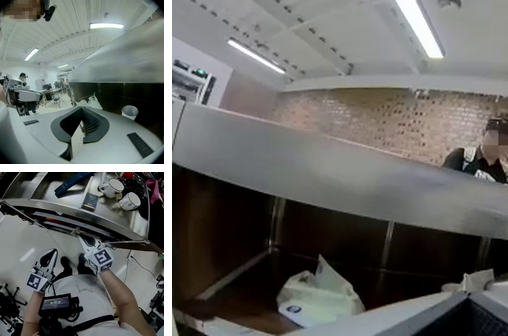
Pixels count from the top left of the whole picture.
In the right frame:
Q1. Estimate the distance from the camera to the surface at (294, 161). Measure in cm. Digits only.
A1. 26

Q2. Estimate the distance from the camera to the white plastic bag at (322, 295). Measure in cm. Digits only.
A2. 35

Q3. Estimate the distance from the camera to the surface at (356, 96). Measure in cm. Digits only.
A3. 320

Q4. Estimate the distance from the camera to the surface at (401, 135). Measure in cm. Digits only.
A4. 256

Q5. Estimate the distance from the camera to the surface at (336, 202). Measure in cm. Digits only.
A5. 25

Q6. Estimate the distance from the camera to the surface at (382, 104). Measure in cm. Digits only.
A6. 285

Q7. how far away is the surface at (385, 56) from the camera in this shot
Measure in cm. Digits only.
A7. 283

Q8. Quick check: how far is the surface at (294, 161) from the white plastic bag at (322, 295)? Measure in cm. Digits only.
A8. 24

